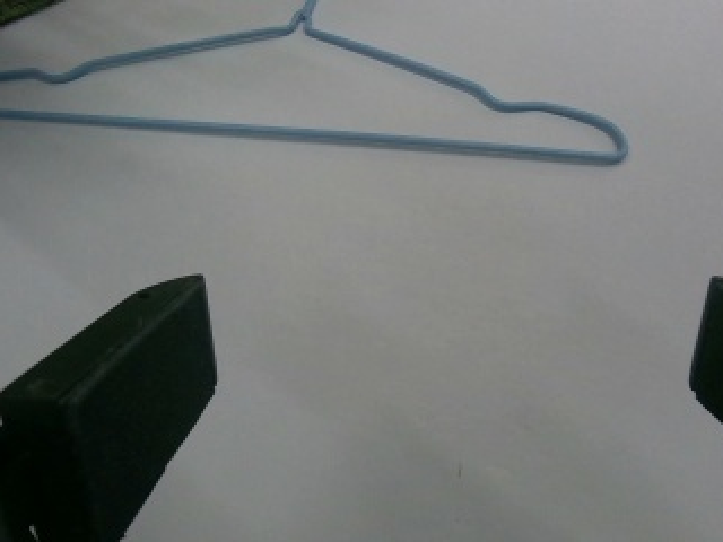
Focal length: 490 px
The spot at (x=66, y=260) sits 239mm from the camera.
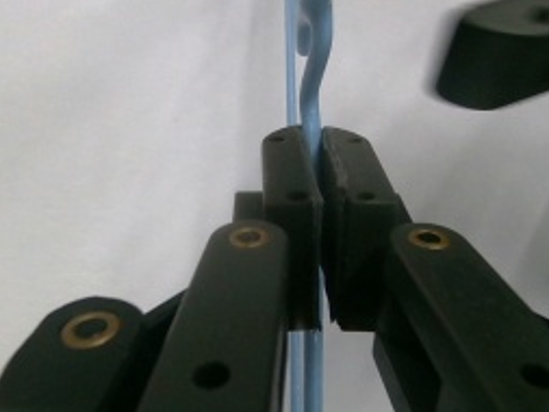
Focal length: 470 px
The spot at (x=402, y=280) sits 71mm from the camera.
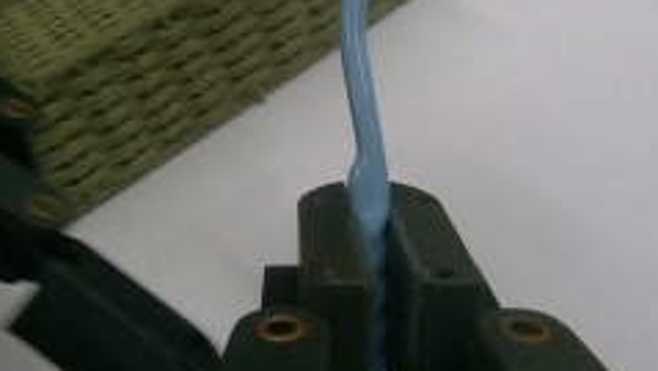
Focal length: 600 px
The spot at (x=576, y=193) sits 255mm from the camera.
